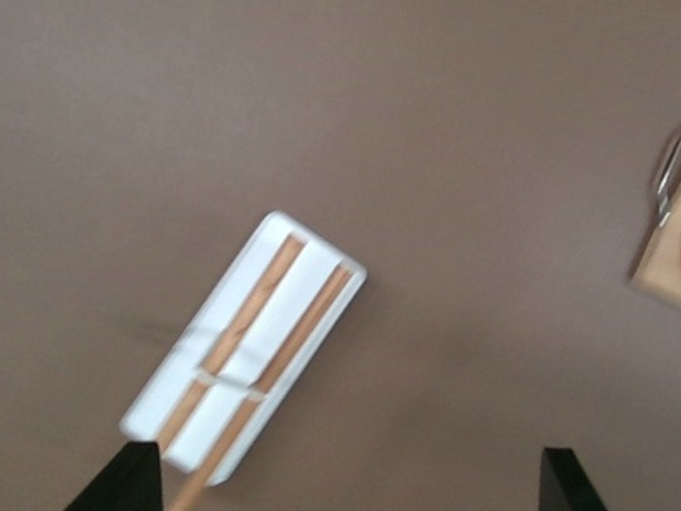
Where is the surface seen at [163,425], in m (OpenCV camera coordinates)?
(-0.125, 0.121, 0.471)

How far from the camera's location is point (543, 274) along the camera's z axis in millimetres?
602

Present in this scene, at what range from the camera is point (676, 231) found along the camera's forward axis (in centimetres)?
59.2

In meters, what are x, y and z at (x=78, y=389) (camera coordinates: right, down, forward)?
(-0.234, 0.120, 0.601)

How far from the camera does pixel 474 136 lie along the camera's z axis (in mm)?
592

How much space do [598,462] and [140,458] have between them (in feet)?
1.897

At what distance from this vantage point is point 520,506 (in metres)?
0.618

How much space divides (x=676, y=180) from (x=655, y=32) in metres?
0.144

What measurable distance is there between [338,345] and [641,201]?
1.060ft

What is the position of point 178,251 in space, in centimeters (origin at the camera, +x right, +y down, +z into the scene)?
(-14.5, -0.4, 59.4)

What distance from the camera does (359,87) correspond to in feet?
1.923

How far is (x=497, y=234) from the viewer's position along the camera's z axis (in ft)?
1.964

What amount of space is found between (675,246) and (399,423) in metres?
0.314

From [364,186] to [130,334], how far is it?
0.250 m

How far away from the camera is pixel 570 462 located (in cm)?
13.9

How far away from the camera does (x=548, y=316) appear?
1.985ft

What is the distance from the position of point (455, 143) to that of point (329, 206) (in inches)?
5.16

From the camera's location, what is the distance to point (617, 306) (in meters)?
0.606
